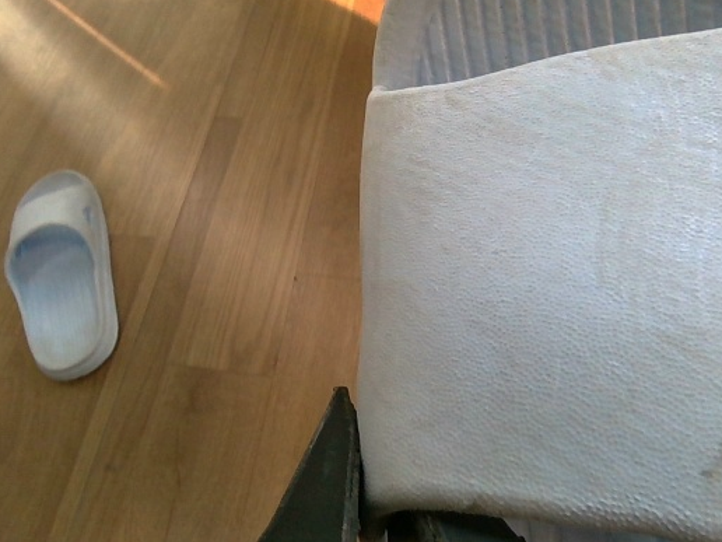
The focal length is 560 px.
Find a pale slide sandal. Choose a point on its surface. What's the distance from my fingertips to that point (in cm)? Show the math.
Where the fingertips would meet: pixel (370, 406), depth ≈ 10.0 cm
Pale slide sandal: pixel (56, 256), depth ≈ 56.8 cm
Ahead = object depth − fingertip depth = 56.8 − 10.0 = 46.8 cm
Right of the fingertips ≈ -28.4 cm
Down from the fingertips ≈ -4.7 cm
Total distance = √(ahead² + right² + down²) = √(46.8² + (-28.4)² + (-4.7)²) = 54.9 cm
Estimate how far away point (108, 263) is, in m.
0.57
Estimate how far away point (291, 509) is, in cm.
6.7
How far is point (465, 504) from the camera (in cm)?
6.3
